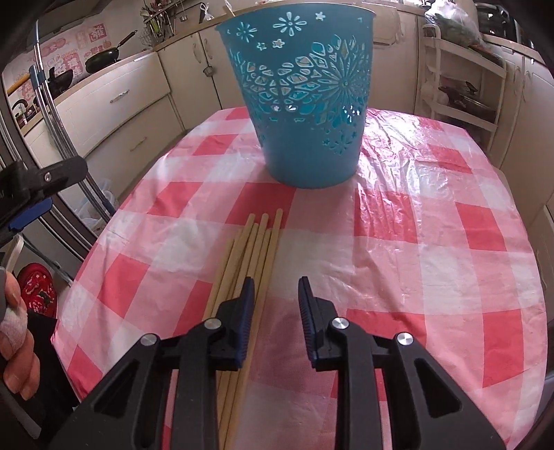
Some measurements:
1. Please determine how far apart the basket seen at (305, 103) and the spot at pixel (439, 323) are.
170 mm
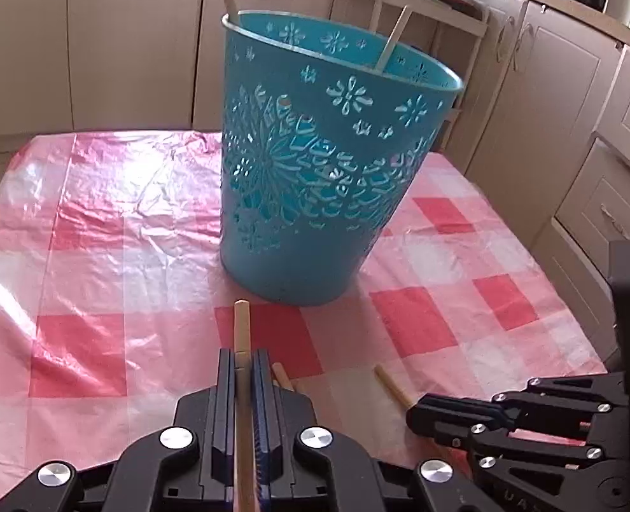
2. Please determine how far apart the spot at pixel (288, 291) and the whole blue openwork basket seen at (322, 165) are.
94 mm
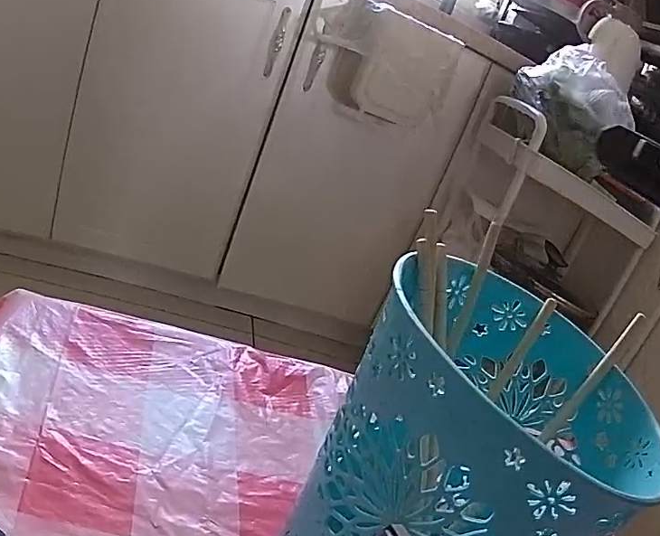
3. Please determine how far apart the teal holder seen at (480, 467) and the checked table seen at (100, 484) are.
184 mm
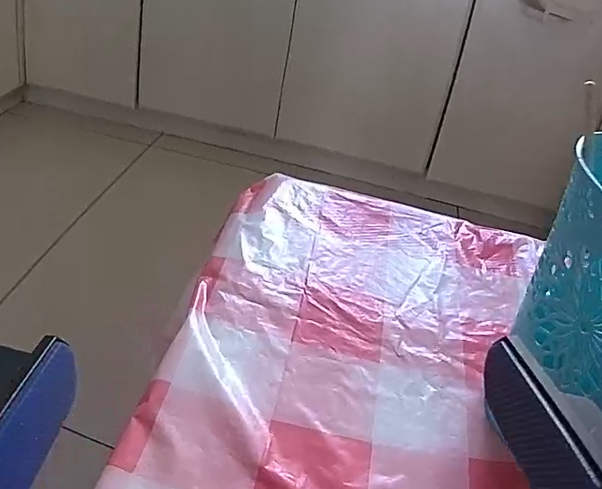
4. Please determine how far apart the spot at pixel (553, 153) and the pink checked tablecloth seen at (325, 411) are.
1053 mm
